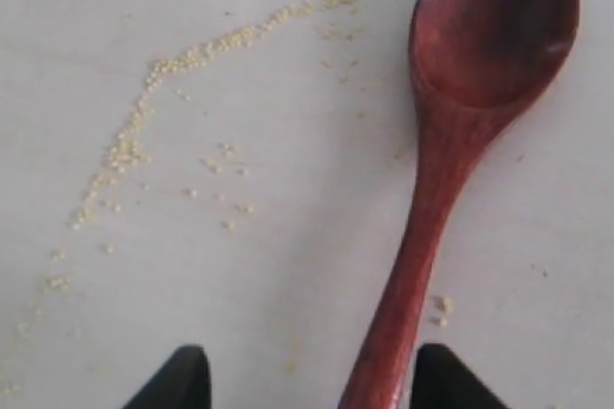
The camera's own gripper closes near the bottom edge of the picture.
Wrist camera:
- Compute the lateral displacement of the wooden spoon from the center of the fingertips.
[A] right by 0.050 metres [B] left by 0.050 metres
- A
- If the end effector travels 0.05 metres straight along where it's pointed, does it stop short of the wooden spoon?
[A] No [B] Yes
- B
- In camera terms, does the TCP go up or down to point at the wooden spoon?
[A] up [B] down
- A
